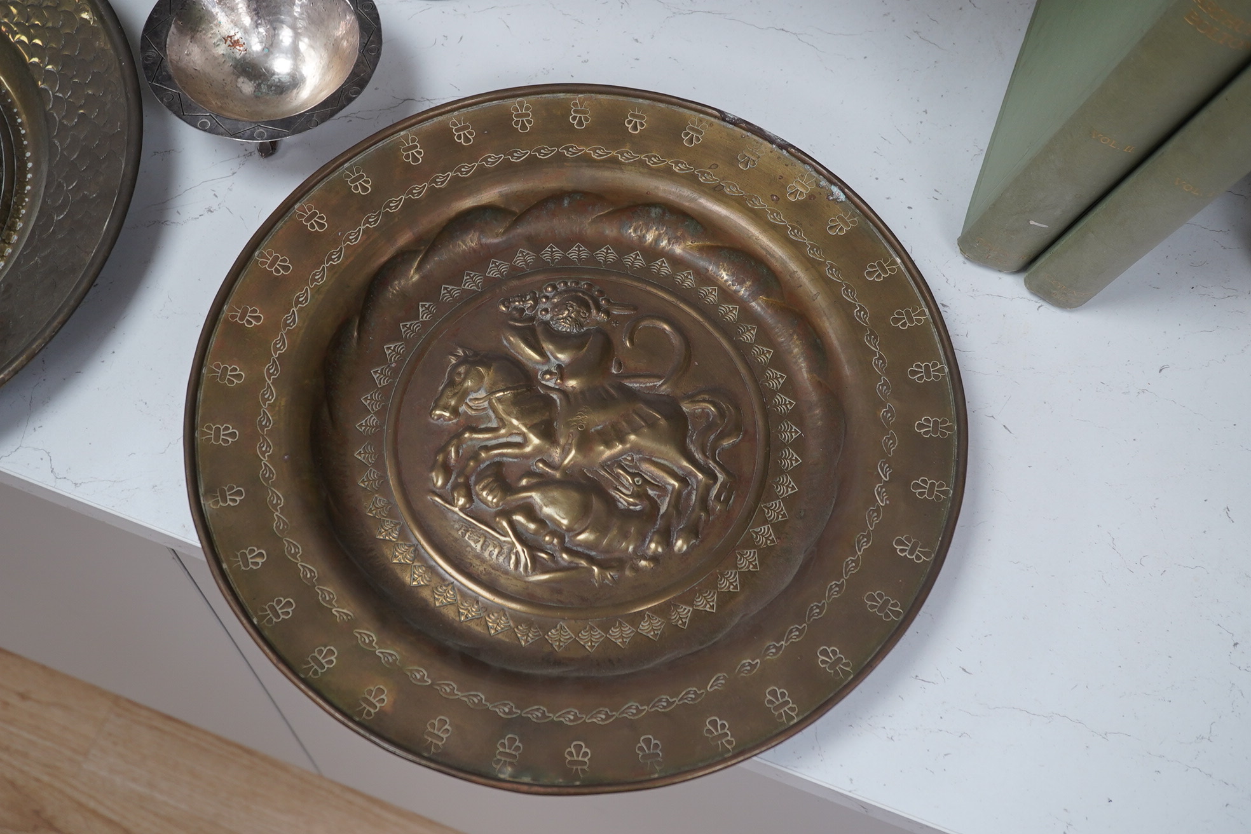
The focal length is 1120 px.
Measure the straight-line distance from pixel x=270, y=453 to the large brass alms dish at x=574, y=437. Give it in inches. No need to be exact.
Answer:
approximately 6 in
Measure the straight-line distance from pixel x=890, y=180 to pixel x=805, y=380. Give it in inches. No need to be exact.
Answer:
approximately 5 in
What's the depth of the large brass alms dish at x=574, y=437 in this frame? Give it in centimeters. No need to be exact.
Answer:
approximately 56 cm
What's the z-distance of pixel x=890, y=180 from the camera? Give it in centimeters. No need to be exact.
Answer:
approximately 61 cm
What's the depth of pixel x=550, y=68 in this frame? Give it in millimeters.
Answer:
approximately 623 mm
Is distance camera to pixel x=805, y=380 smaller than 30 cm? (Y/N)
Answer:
N
